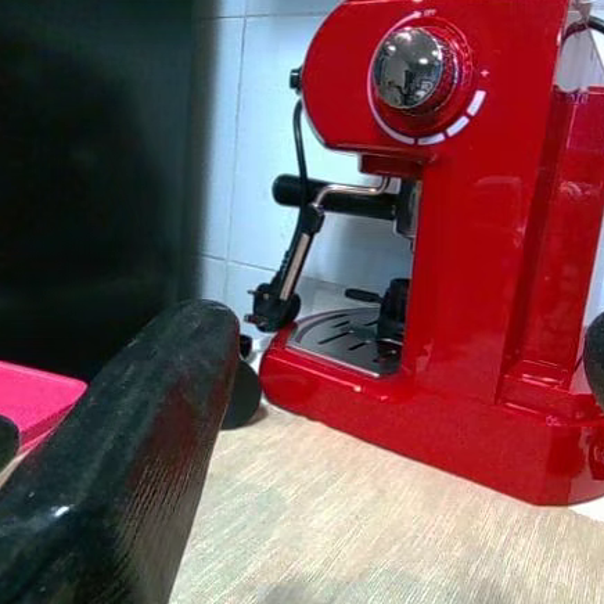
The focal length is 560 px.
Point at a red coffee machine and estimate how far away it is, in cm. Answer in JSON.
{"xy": [468, 99], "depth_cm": 30.9}
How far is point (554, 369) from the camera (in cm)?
33.7
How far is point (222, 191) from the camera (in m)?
0.64
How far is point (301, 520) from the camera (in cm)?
26.7
